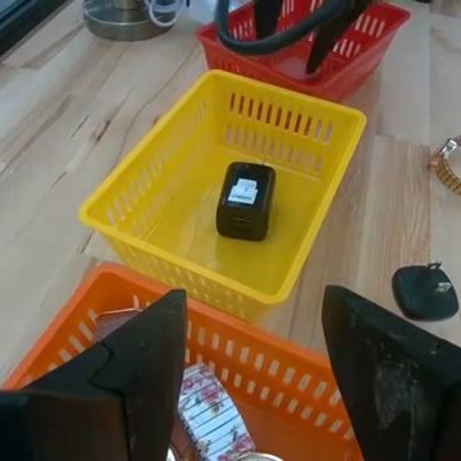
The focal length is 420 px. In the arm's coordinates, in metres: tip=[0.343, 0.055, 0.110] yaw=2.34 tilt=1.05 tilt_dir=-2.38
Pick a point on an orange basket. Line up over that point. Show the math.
Orange basket: at (232, 352)
Where the gripper would land: (244, 430)
Gap right in the image ≈ -0.005 m
Gap up in the image ≈ 0.023 m
Image right, in the arm's axes = (cos(yaw), sin(yaw)) = (cos(2.34), sin(2.34)) = (-0.696, 0.718)
Image up, in the arm's axes = (-sin(yaw), cos(yaw)) = (-0.718, -0.696)
Move = gap right · image right + gap up · image up = -0.005 · (-0.696, 0.718) + 0.023 · (-0.718, -0.696) = (-0.013, -0.020) m
New position = tip + move = (0.343, 0.055) + (-0.013, -0.020) = (0.330, 0.035) m
Length of the move = √((-0.013)² + (-0.020)²) = 0.024 m
Lined up already (within 0.02 m)? 0.024 ≥ 0.02, so no
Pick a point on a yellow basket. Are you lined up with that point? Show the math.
Yellow basket: at (144, 192)
Where the gripper would land: (244, 430)
Gap right in the image ≈ -0.057 m
Gap up in the image ≈ 0.128 m
Image right, in the arm's axes = (cos(yaw), sin(yaw)) = (cos(2.34), sin(2.34)) = (-0.696, 0.718)
Image up, in the arm's axes = (-sin(yaw), cos(yaw)) = (-0.718, -0.696)
Move = gap right · image right + gap up · image up = -0.057 · (-0.696, 0.718) + 0.128 · (-0.718, -0.696) = (-0.052, -0.130) m
New position = tip + move = (0.343, 0.055) + (-0.052, -0.130) = (0.291, -0.075) m
Length of the move = √((-0.052)² + (-0.130)²) = 0.140 m
Lined up (within 0.02 m)? 0.140 ≥ 0.02, so no
